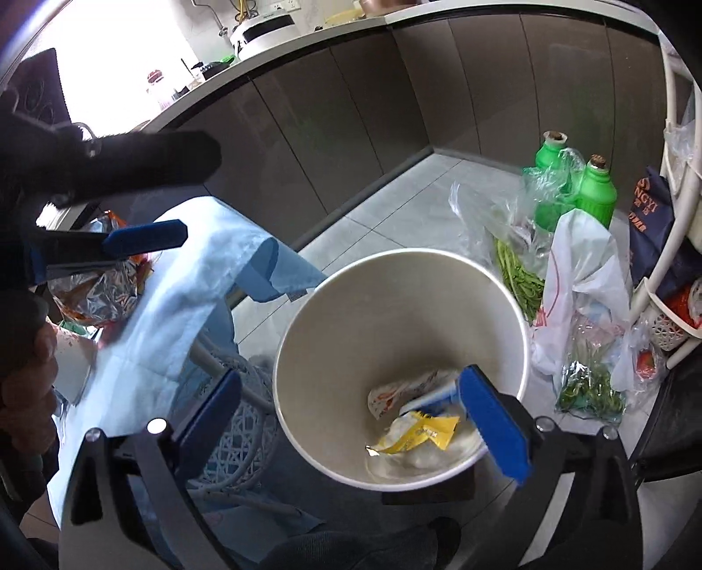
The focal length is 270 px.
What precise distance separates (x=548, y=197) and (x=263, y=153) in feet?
2.940

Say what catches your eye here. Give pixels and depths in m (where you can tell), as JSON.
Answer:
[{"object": "big white bucket", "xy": [307, 333], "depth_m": 0.247}, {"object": "wrappers", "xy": [417, 432]}, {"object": "floor", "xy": [395, 206], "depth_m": 1.092}]

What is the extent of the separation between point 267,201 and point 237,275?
0.855 m

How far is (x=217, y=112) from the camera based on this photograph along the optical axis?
0.663 m

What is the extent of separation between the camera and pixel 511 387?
15.3cm

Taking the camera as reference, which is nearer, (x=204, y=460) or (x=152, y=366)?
(x=204, y=460)

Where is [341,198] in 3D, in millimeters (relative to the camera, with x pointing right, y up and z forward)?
(-49, 408, 1127)

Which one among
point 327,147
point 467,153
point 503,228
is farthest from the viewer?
point 467,153

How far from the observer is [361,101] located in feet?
3.024

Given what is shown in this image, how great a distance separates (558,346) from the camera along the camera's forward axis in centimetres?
46.7

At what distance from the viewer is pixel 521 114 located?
2.282 feet

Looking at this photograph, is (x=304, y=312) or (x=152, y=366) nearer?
(x=152, y=366)

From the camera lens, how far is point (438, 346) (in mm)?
344

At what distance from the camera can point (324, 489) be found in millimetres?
567

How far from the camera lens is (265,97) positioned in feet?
2.374

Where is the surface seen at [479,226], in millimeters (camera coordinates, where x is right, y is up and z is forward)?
(358, 183, 683)

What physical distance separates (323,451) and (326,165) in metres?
1.044

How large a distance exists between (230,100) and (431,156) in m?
1.017
